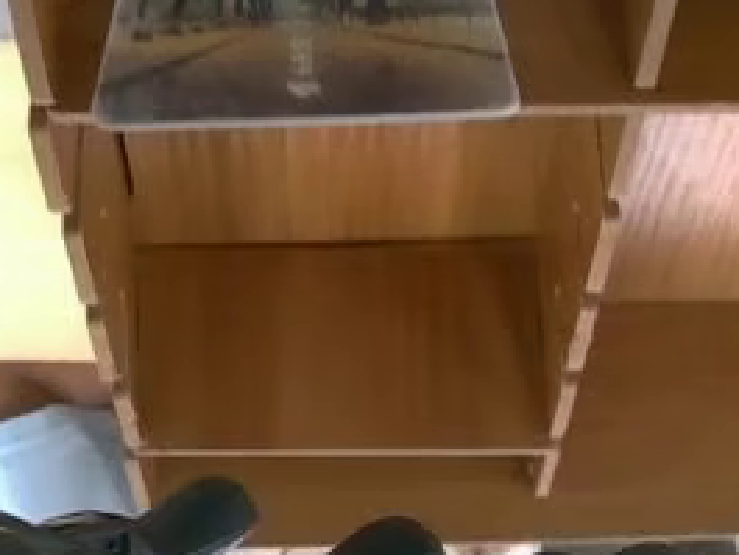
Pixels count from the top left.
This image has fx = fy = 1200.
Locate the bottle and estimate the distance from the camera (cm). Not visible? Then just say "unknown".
unknown
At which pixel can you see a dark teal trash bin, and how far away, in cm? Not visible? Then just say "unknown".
unknown
Give the pixel coordinates of the picture-printed card. Not visible? Then just say "unknown".
[302, 40]
